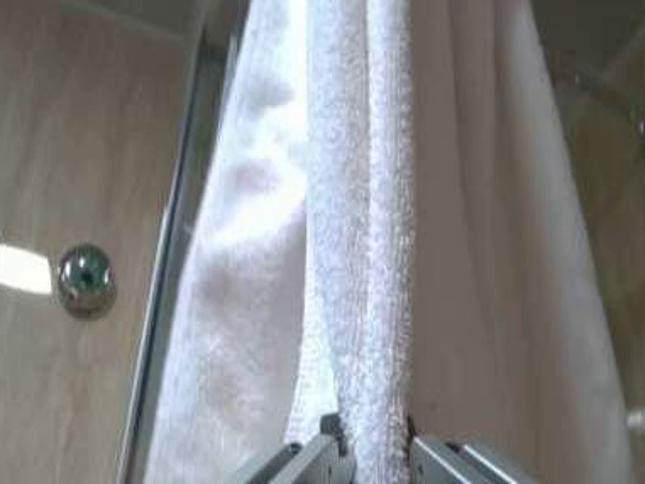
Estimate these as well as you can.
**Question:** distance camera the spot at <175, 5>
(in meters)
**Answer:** 1.197m

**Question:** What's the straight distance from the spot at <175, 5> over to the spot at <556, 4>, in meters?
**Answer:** 0.773m

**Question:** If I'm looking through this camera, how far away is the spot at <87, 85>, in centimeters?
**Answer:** 112.3cm

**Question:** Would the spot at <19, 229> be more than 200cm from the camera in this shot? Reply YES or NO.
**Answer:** NO

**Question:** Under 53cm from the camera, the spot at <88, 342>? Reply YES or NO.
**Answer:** NO

